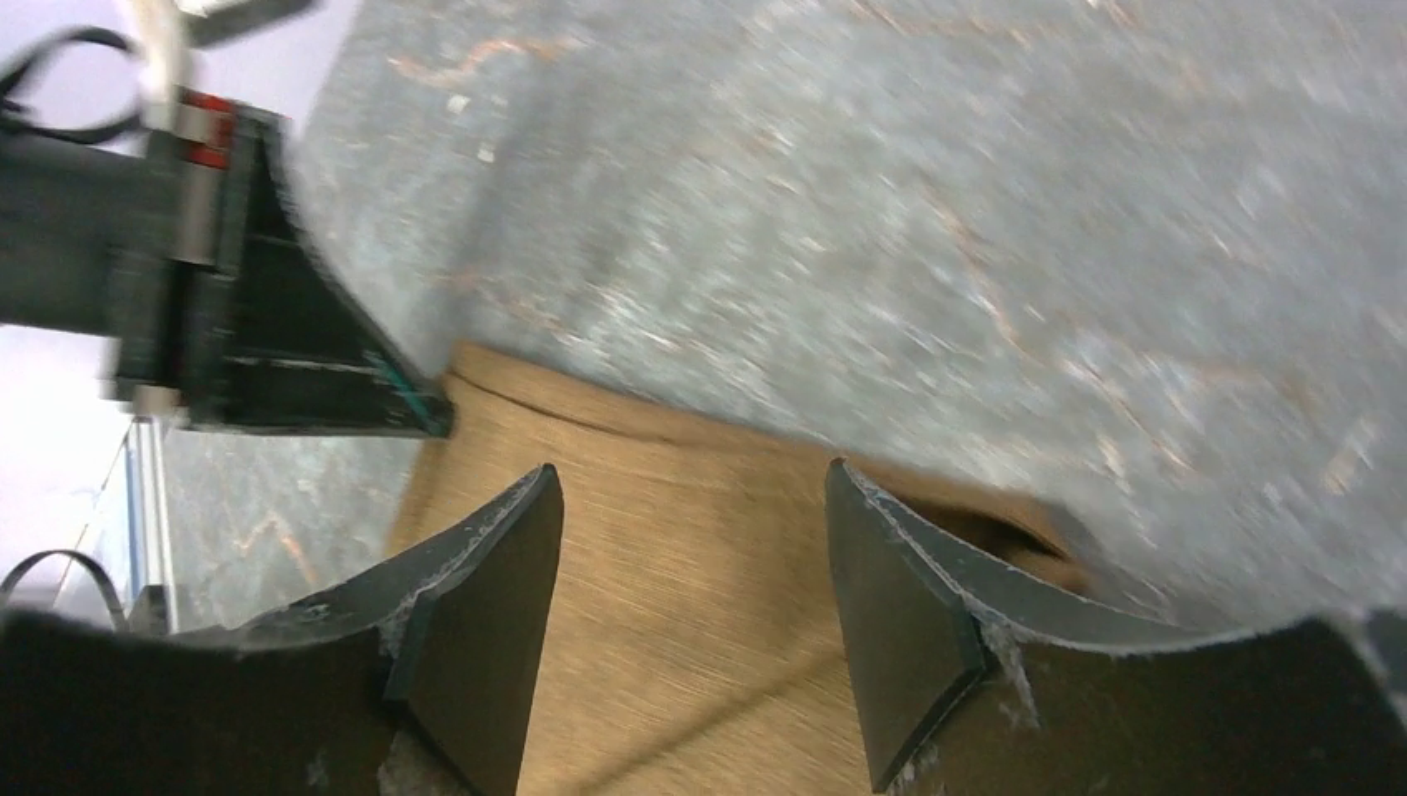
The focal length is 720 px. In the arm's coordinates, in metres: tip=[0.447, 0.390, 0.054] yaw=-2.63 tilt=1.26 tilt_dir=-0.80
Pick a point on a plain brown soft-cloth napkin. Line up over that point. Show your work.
Plain brown soft-cloth napkin: at (691, 703)
Going straight down, the gripper lands at: (783, 500)
Offset right in the image ≈ -0.030 m
Offset up in the image ≈ -0.050 m
Image right, in the arm's axes = (cos(yaw), sin(yaw)) = (cos(-2.63), sin(-2.63)) = (-0.872, -0.490)
Image up, in the arm's axes = (-sin(yaw), cos(yaw)) = (0.490, -0.872)
Move = offset right × image right + offset up × image up = -0.030 × (-0.872, -0.490) + (-0.050) × (0.490, -0.872) = (0.002, 0.058) m
New position = tip + move = (0.447, 0.390) + (0.002, 0.058) = (0.449, 0.448) m
Length of the move = √(0.002² + 0.058²) = 0.058 m
Lined up to begin with (within 0.02 m)? 0.058 ≥ 0.02, so no
